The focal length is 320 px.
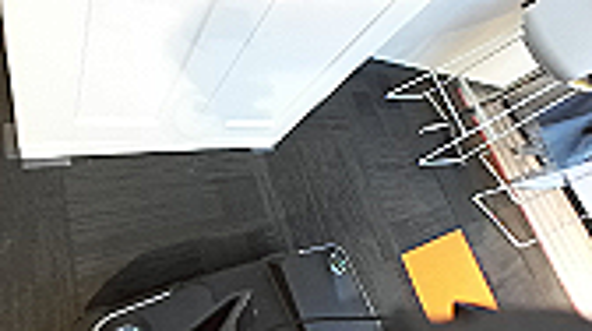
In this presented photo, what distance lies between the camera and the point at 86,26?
53.1 centimetres

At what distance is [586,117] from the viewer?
1685 mm

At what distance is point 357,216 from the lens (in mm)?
1435

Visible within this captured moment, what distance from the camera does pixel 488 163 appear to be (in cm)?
250.4

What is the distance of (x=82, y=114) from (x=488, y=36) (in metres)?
2.56

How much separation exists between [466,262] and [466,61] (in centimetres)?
164.1

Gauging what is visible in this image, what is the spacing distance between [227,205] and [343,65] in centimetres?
59.3

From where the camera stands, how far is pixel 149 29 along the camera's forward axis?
58.1 cm

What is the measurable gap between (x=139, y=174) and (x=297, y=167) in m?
0.63

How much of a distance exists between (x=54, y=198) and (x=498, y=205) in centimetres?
255.9

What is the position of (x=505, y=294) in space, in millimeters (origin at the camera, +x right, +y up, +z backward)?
(1241, -695, -1821)

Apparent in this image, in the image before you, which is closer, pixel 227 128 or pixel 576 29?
pixel 227 128

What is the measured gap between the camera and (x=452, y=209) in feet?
6.28

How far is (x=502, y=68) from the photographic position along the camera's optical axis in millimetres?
2958

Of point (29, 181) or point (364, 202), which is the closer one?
point (29, 181)

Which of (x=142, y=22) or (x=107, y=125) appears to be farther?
(x=107, y=125)

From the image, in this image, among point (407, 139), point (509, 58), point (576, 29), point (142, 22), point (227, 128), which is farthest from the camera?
point (509, 58)

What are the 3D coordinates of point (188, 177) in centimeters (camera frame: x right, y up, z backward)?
(-34.4, -1.1, -105.2)

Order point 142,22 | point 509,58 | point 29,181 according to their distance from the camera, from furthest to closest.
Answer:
point 509,58 → point 29,181 → point 142,22

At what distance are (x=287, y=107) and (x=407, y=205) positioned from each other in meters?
0.98

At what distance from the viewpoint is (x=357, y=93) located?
188.2 centimetres

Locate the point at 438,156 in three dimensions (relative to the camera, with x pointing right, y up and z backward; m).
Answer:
(0.980, 0.119, -2.104)

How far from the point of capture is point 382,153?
5.761ft
